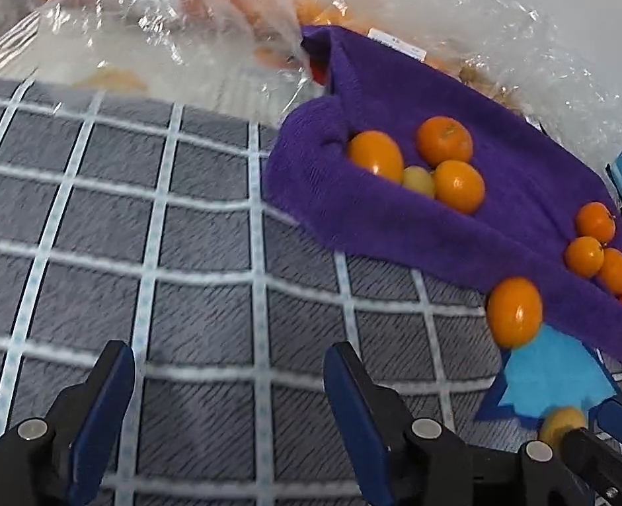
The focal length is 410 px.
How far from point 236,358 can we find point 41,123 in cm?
14.3

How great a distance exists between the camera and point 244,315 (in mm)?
145

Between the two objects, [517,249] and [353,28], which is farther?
[353,28]

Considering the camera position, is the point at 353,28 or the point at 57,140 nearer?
the point at 57,140

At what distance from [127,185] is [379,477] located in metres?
0.15

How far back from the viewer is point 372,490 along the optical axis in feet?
0.24

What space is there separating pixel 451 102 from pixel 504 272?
0.651ft

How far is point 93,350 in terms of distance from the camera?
0.386 feet

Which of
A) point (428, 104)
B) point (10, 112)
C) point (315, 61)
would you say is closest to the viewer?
point (10, 112)

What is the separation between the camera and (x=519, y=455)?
2.85 inches

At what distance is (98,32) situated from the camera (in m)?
0.19

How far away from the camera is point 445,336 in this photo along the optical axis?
7.24 inches

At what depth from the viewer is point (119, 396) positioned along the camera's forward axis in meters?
0.09

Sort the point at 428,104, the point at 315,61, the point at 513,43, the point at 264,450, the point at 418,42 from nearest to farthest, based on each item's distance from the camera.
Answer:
the point at 264,450 < the point at 315,61 < the point at 428,104 < the point at 418,42 < the point at 513,43

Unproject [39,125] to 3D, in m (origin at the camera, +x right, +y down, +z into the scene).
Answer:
(-0.126, -0.062, 0.154)

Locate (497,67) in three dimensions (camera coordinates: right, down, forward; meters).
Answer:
(0.217, -0.199, 0.386)

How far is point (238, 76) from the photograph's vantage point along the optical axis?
252mm

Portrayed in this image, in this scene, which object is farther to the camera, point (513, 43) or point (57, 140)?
point (513, 43)

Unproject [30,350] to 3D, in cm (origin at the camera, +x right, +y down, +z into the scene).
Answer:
(-9.1, 3.3, 10.7)

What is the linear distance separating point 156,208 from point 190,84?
108 mm

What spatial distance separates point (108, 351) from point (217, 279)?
0.06 m

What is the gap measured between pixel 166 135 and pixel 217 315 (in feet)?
0.32

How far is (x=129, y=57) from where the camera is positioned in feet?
0.68
